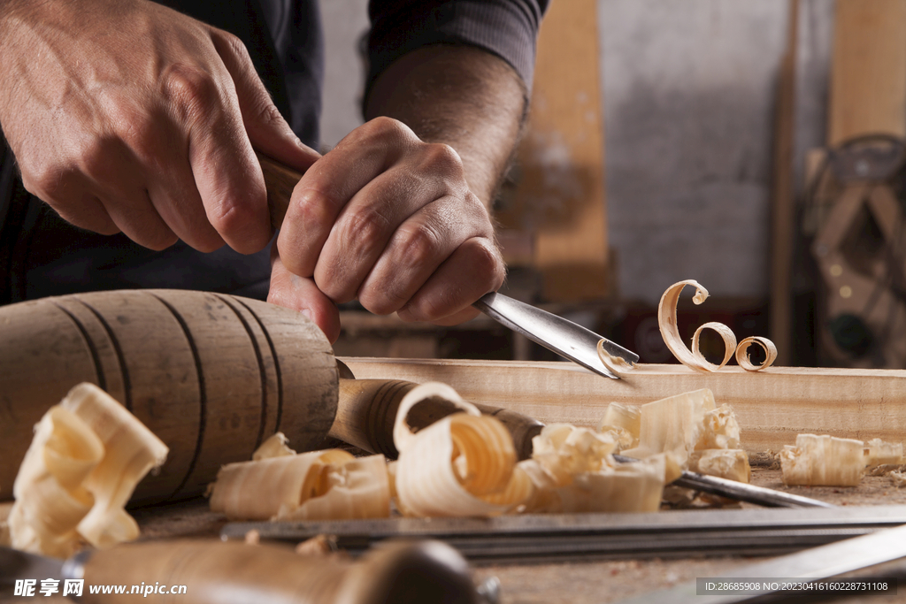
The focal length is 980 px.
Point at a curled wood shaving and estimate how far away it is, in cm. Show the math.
Location: (304, 487)
Opposite edges: (212, 491), (387, 484)
Size in pixels = √((387 - 212)² + (491 - 484)²) = 175 px
Actual size ≈ 5.5 cm
Depth = focal length · actual size / size in pixels = 980 · 5.5 / 175 = 30.8 cm
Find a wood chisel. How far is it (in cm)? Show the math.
Location: (492, 302)
Opposite edges: (258, 158), (633, 363)
Size in pixels = √((633 - 258)² + (363 - 158)²) = 427 px
Actual size ≈ 18.7 cm
Depth = focal length · actual size / size in pixels = 980 · 18.7 / 427 = 42.9 cm
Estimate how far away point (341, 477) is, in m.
0.314
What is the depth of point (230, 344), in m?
0.337
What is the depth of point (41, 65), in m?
0.424
